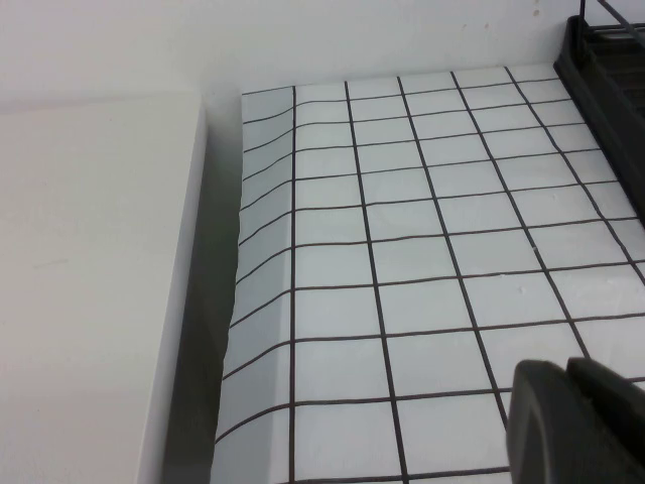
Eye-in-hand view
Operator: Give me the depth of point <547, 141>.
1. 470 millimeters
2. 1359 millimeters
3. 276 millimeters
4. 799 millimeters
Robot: 1
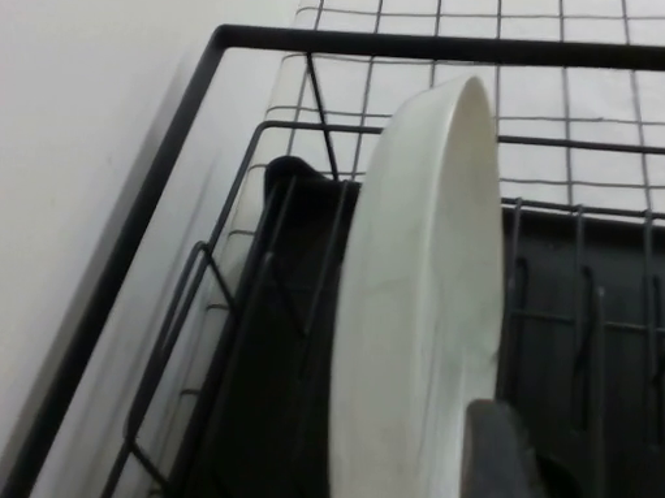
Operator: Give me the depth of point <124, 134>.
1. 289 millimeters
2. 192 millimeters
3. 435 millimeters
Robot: 1
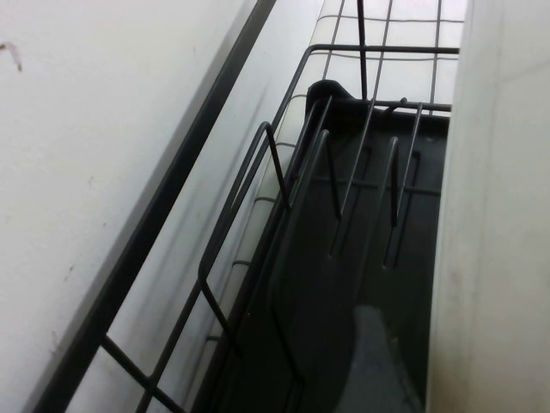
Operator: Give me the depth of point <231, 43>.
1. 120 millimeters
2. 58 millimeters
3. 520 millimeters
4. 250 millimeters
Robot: 4
